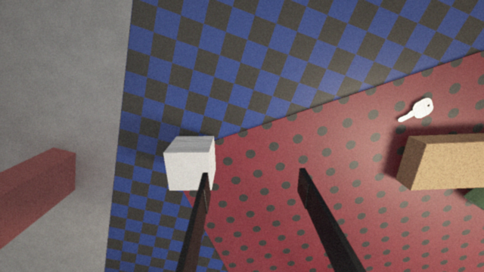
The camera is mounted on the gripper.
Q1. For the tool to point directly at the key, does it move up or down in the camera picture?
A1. Camera frame says up.

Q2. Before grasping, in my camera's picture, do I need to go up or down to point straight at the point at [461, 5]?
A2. It's up.

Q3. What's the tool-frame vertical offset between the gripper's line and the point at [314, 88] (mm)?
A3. The point at [314, 88] is 55 mm up.

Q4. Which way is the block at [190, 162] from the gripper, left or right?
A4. From what I can see, left.

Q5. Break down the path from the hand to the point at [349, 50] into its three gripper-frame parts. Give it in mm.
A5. 120 mm to the right, 98 mm up and 115 mm forward, relative to the hand.

